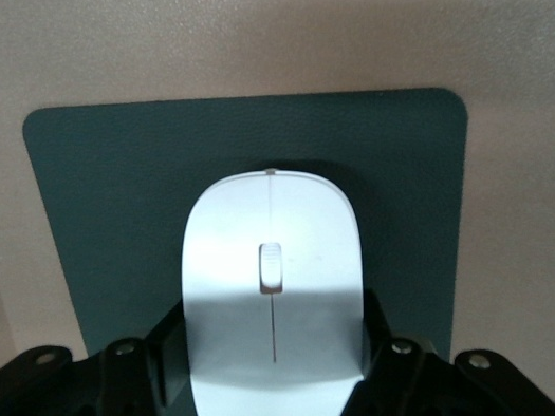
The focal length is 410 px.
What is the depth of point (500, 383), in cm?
9.8
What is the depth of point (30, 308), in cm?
18.3
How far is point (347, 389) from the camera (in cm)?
12.9
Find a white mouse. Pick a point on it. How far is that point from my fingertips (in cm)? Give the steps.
Where the fingertips would meet: at (279, 321), depth ≈ 16.4 cm
White mouse: at (273, 284), depth ≈ 12.3 cm
Forward = object depth - fingertip depth = 12.3 - 16.4 = -4.1 cm
Right of the fingertips ≈ 0.1 cm
Down from the fingertips ≈ -2.7 cm
Total distance = sqrt(forward^2 + right^2 + down^2) = sqrt((-4.1)^2 + 0.1^2 + (-2.7)^2) = 4.9 cm
